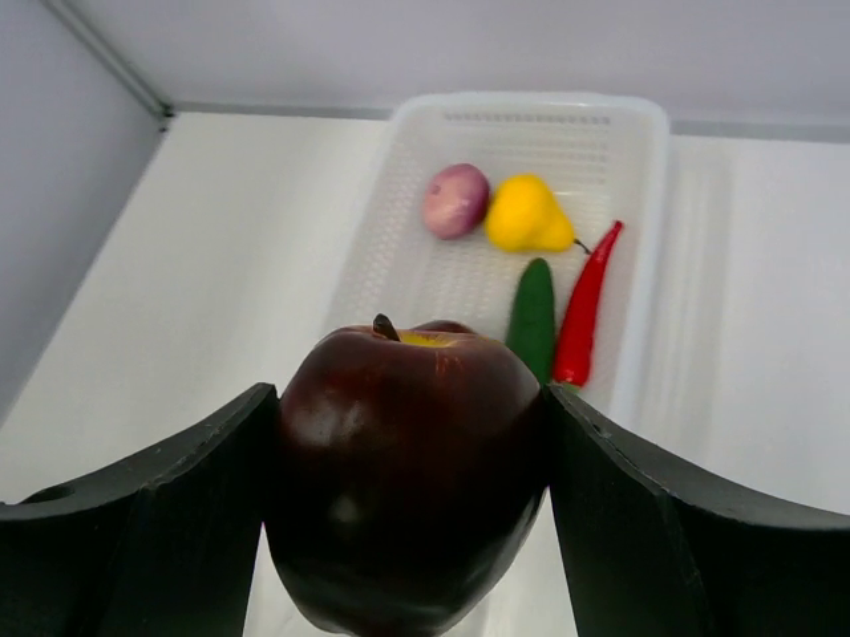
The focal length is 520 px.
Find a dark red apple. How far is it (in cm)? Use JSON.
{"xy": [408, 478], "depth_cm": 10.4}
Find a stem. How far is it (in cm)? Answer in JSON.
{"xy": [381, 331], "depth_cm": 13.4}
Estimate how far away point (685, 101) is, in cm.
54.0
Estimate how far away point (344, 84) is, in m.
0.67
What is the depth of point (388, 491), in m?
0.10
